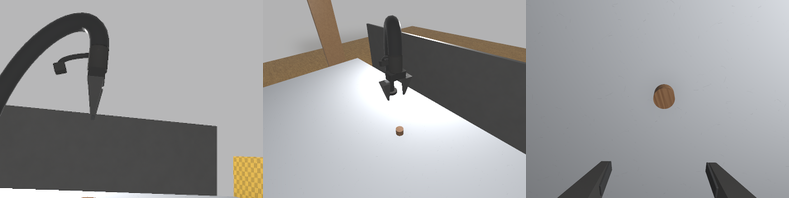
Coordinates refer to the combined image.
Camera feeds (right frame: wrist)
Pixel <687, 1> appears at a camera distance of 0.299 m.
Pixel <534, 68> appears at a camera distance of 0.348 m.
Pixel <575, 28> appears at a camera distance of 0.320 m.
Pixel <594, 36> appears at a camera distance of 0.324 m.
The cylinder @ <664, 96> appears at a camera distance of 0.323 m.
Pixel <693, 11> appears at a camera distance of 0.303 m.
